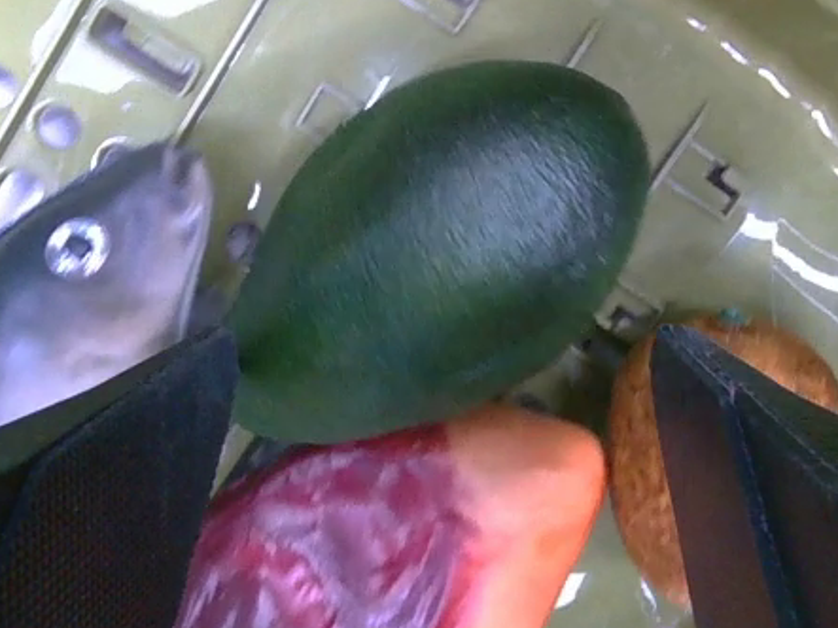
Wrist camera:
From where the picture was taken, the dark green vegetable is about 0.14m away.
